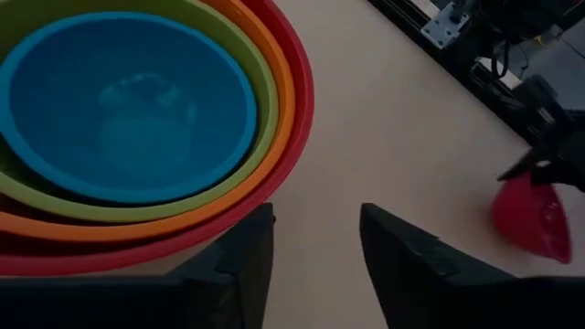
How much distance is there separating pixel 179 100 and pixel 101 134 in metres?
0.07

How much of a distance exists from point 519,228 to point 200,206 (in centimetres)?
37.6

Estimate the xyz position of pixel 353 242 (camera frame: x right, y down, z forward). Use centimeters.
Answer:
(6.0, 7.7, 30.2)

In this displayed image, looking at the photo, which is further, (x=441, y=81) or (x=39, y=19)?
(x=441, y=81)

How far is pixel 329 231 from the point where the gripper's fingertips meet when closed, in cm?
19.6

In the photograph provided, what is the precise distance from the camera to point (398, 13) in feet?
1.77

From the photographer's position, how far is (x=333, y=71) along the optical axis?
414 mm

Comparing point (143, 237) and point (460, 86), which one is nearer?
point (143, 237)

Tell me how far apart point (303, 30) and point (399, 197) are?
273 millimetres

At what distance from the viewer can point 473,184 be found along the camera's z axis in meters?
0.41

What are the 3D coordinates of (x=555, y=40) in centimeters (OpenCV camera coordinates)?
(298.0, -145.2, 335.3)

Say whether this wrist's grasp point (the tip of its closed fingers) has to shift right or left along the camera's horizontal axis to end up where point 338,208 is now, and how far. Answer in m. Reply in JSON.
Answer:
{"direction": "right", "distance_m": 0.036}

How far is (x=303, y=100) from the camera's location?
216mm

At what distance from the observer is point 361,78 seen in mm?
430

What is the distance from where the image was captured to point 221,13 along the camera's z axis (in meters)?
0.26

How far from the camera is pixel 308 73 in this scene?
0.23 m

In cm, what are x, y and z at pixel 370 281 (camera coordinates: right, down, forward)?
(7.4, 11.2, 28.8)

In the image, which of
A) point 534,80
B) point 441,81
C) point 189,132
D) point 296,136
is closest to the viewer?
point 296,136

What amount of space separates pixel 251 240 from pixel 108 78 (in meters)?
0.23

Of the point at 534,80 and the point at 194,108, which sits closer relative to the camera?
the point at 194,108

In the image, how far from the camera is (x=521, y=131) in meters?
0.51

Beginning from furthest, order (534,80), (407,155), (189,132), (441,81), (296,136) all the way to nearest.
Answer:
(441,81) → (407,155) → (534,80) → (189,132) → (296,136)

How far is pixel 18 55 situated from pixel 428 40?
55.8cm

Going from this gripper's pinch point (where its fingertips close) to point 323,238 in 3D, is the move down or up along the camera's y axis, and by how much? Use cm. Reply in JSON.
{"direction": "down", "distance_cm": 5.1}

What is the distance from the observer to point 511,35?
449mm

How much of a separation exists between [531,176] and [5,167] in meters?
0.47

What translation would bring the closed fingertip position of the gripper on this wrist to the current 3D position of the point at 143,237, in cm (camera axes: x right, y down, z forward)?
(-8.6, 1.6, 3.8)
